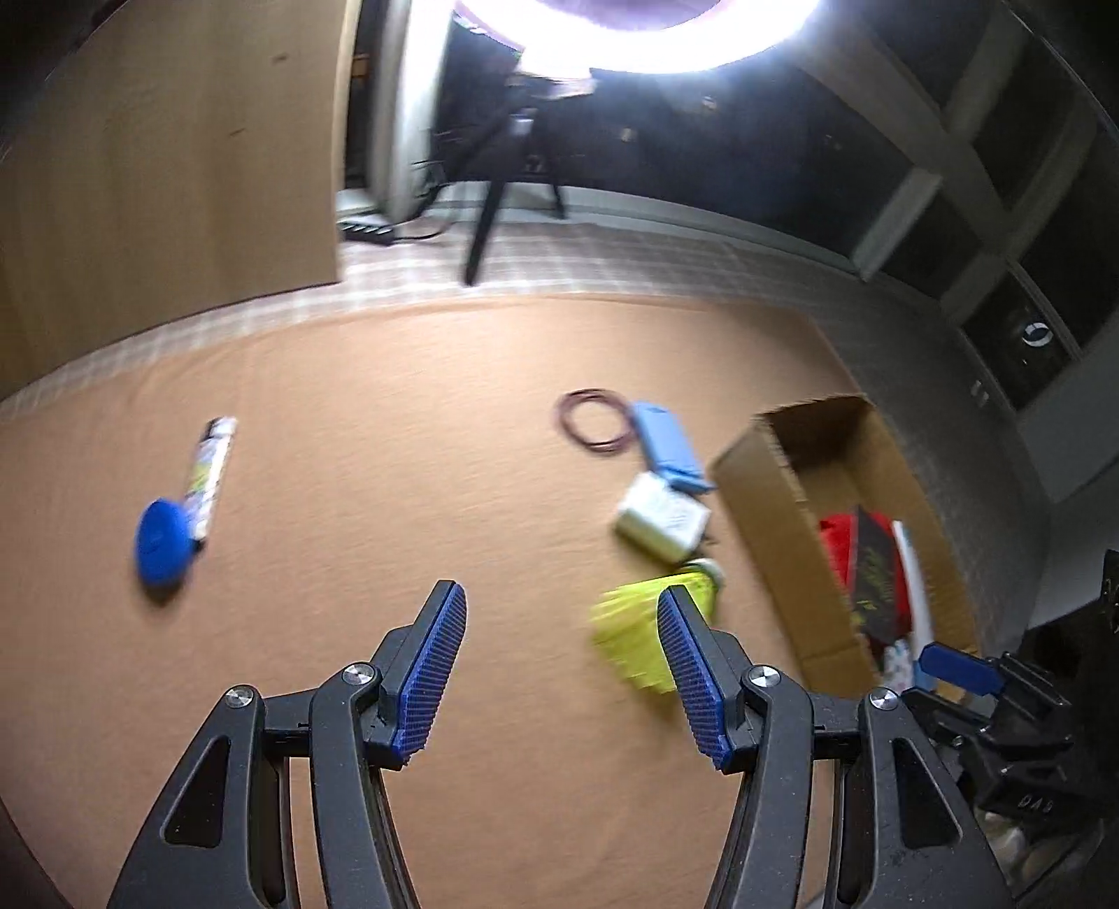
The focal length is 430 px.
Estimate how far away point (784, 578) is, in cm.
24.0
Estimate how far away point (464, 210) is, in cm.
40.1
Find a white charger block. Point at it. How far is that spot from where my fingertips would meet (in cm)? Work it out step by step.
Where the fingertips would meet: at (560, 586), depth: about 13.1 cm
White charger block: at (666, 522), depth: about 24.0 cm
Forward = object depth - fingertip depth = 24.0 - 13.1 = 10.9 cm
Right of the fingertips: about 6.0 cm
Down from the fingertips: about -0.8 cm
Distance = sqrt(forward^2 + right^2 + down^2) = sqrt(10.9^2 + 6.0^2 + (-0.8)^2) = 12.5 cm
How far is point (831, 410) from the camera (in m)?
0.30
